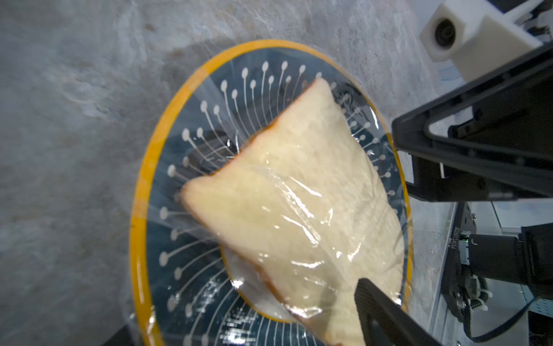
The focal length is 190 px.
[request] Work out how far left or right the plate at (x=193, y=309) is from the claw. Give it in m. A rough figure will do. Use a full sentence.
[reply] In the left-right direction, the plate at (x=193, y=309) is displaced from the claw by 0.04 metres left.
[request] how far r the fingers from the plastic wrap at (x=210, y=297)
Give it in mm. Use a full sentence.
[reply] From the fingertips, the distance to the plastic wrap at (x=210, y=297) comes to 31 millimetres.
